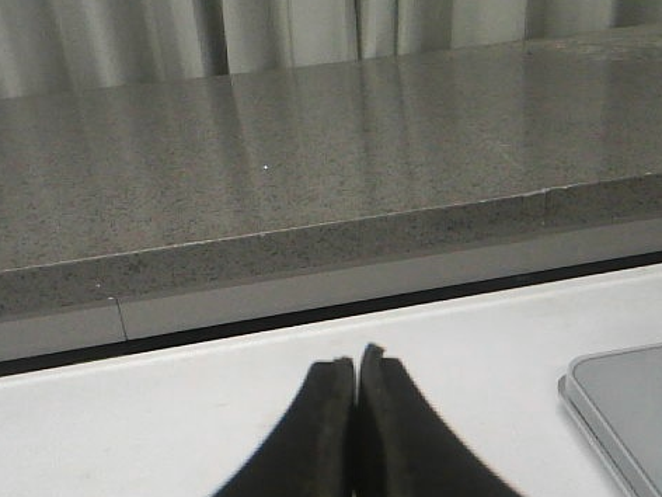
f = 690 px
The depth of the point at (324, 263) is 58.3 centimetres.
Straight-line distance, the point at (565, 441) to the point at (324, 263): 23.7 centimetres.
Of the point at (126, 176) and the point at (565, 441), the one with the larger depth is the point at (126, 176).
The distance from the camera to the point at (111, 375) is 56.1 centimetres.
